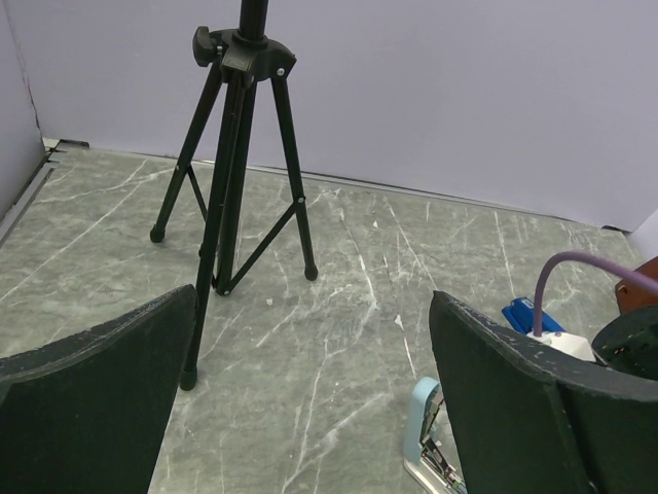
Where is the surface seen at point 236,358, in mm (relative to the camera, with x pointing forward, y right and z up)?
(453, -102, -123)

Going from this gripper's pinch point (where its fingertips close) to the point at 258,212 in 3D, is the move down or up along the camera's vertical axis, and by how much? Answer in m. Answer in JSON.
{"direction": "up", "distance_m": 0.076}

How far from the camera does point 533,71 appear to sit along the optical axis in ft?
2.123

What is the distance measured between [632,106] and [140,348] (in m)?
0.875

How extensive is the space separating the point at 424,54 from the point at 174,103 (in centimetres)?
39.8

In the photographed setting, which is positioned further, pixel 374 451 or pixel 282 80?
pixel 374 451

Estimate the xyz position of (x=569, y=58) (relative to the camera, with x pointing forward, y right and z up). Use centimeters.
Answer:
(63.4, 38.4, 30.5)

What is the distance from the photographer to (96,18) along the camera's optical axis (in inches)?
21.29

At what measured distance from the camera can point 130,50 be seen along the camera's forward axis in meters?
0.571

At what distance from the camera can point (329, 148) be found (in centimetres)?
73.2

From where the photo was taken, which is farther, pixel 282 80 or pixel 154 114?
pixel 154 114

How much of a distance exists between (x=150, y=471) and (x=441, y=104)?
69.0 cm

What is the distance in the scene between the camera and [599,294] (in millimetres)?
702

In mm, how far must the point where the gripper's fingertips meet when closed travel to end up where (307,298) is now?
392

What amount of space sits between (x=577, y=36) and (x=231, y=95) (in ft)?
1.949

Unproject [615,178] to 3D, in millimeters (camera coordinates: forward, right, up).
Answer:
(804, 581, 143)

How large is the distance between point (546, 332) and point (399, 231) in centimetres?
31.1

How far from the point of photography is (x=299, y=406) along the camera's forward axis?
43.2 centimetres

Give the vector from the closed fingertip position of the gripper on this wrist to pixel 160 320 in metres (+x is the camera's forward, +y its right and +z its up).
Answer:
(-0.031, -0.043, -0.003)

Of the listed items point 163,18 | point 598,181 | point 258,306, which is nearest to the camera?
point 258,306

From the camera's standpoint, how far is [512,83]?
2.163 feet

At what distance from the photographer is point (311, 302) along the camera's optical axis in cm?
53.6

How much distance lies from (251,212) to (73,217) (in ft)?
0.795

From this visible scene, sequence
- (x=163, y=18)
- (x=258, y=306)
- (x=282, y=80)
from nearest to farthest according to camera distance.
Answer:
1. (x=282, y=80)
2. (x=258, y=306)
3. (x=163, y=18)

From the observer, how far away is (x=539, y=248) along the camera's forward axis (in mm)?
756

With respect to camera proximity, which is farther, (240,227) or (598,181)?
(598,181)

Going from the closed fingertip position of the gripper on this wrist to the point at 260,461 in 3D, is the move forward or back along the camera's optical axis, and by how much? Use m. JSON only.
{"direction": "forward", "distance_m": 0.235}
